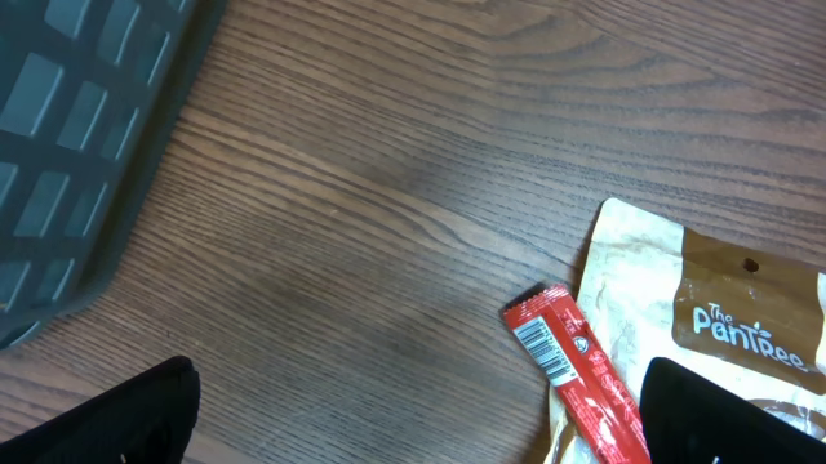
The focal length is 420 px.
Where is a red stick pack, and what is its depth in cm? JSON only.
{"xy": [546, 321], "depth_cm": 20.6}
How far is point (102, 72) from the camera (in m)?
0.154
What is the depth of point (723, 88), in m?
0.224
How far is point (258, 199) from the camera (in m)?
0.227
